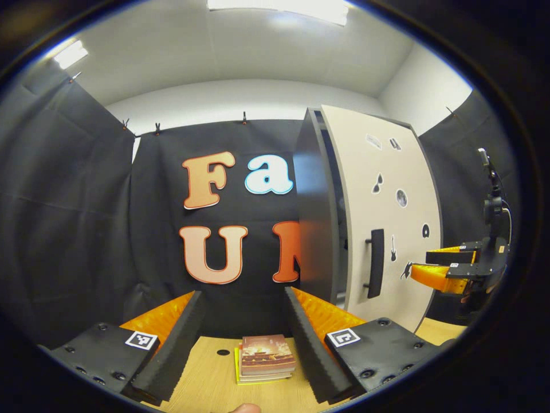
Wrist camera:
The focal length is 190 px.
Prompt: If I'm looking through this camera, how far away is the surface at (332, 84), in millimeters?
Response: 1818 mm

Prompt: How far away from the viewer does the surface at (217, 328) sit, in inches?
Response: 26.5 in

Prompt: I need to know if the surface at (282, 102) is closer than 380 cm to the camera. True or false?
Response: true

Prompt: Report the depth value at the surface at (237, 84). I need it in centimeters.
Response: 163.5 cm

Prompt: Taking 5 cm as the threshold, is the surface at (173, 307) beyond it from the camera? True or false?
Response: true

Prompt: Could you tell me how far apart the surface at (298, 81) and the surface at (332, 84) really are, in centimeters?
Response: 47.7 cm

